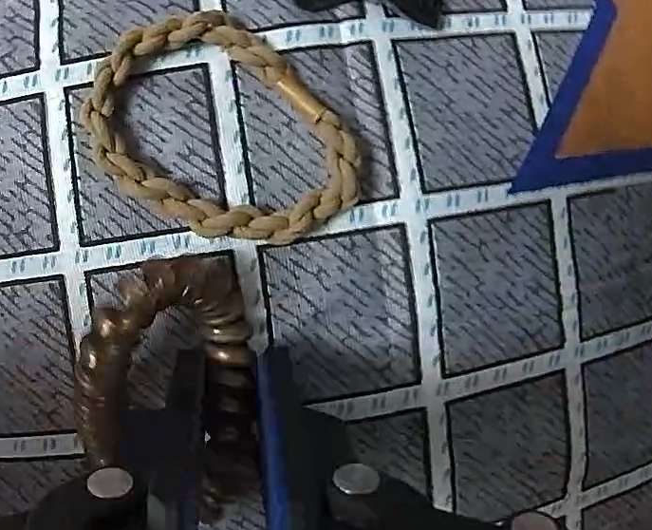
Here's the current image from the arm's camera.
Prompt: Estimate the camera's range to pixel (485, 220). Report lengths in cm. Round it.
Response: 14

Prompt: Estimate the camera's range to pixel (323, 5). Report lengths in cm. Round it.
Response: 13

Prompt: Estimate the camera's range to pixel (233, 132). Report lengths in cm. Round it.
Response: 13

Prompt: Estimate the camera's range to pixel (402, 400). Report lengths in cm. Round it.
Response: 13

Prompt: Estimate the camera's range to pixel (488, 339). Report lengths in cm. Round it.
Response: 14

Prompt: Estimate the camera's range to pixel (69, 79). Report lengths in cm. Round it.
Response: 12

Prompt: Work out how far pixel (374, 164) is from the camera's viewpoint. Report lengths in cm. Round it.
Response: 13

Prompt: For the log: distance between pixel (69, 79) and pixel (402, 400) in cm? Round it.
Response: 11

